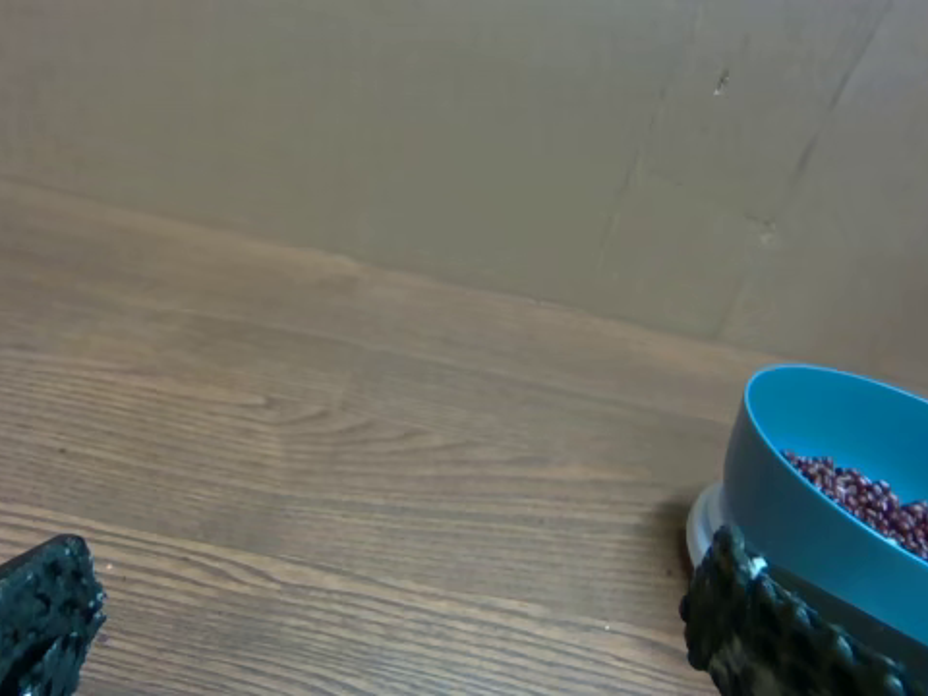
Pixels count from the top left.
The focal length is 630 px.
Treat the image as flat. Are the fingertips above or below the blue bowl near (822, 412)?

The fingertips appear below the blue bowl near (822, 412) in the image.

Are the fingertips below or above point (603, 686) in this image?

The fingertips appear above point (603, 686) in the image.

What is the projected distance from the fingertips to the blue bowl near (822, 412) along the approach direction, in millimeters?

Approximately 245 millimeters.

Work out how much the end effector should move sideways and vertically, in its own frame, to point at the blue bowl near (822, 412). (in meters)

Shift 0.247 meters right and 0.123 meters down.

